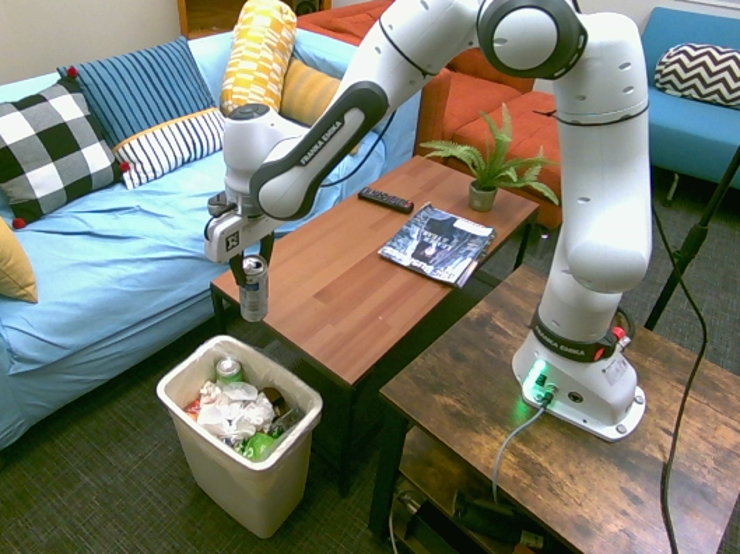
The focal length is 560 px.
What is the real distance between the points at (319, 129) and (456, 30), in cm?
21.7
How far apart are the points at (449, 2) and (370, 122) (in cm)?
17.8
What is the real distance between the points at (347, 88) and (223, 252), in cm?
36.5
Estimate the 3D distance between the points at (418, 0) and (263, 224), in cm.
47.7
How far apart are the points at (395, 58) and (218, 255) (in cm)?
43.6
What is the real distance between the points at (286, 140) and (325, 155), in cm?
12.7
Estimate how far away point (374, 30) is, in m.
0.75
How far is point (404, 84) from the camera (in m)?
0.75
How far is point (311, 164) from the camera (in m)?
0.78
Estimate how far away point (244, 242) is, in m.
0.98
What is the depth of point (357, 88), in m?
0.74
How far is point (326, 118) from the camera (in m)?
0.76
